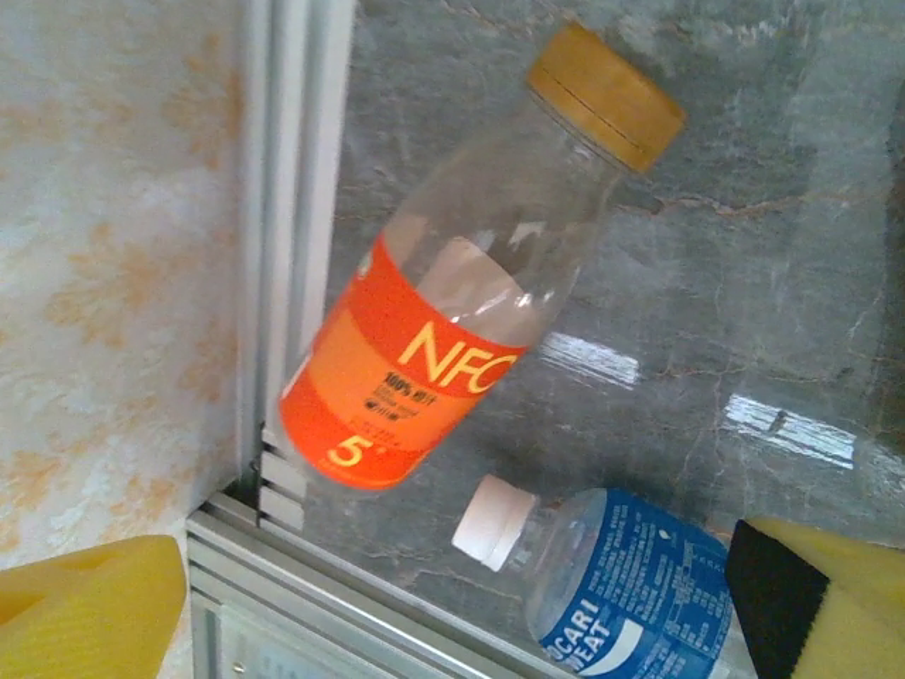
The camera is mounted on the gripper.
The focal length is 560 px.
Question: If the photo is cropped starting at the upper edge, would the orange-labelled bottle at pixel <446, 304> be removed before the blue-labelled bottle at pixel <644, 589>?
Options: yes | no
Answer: yes

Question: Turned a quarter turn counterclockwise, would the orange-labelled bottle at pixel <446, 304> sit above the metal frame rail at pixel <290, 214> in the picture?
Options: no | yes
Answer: yes

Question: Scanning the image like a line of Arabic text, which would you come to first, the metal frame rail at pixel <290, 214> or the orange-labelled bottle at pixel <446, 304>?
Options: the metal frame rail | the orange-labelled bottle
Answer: the orange-labelled bottle

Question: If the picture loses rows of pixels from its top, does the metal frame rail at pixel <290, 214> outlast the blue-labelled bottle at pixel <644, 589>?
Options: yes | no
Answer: no

